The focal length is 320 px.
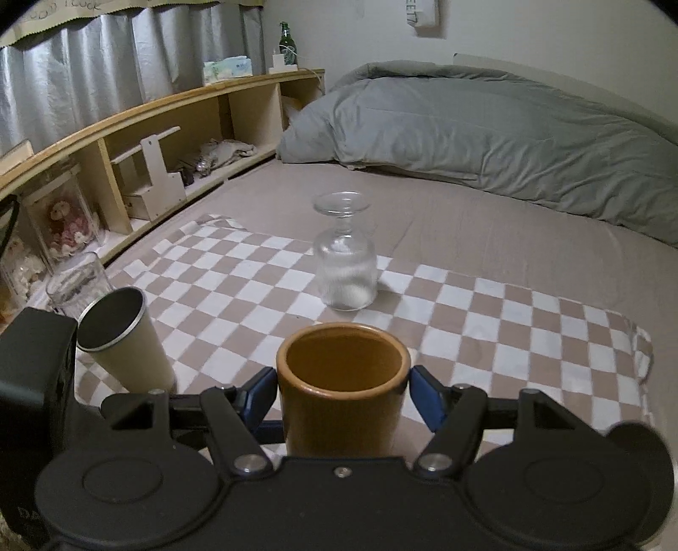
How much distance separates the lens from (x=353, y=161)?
910 millimetres

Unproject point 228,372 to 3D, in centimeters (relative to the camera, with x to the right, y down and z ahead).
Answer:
(-12.0, 8.1, 30.0)

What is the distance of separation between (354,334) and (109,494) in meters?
0.123

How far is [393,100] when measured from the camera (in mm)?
852

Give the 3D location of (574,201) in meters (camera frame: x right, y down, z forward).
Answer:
(0.653, -0.262, 0.698)

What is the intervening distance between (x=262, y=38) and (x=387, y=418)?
1652 mm

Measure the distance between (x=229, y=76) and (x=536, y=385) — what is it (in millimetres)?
1172

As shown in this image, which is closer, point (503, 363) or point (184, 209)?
point (503, 363)

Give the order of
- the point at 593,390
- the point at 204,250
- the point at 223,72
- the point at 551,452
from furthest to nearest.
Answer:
the point at 223,72, the point at 204,250, the point at 593,390, the point at 551,452

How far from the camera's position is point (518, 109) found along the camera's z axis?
2.469ft

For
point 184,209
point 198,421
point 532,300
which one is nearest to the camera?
point 198,421

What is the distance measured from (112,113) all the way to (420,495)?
1129 millimetres

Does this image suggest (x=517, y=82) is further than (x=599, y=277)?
Yes

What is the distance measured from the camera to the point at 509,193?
30.93 inches

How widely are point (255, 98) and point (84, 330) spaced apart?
1085 mm

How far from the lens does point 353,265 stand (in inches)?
13.14

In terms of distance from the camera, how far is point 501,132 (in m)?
0.746

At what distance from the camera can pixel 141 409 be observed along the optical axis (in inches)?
2.87

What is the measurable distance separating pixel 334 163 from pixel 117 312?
0.865m

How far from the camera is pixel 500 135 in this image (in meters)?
0.746

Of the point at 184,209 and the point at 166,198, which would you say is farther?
the point at 184,209

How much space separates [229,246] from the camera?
48.7cm

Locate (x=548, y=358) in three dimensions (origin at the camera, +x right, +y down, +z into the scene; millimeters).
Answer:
(217, 69, 282)
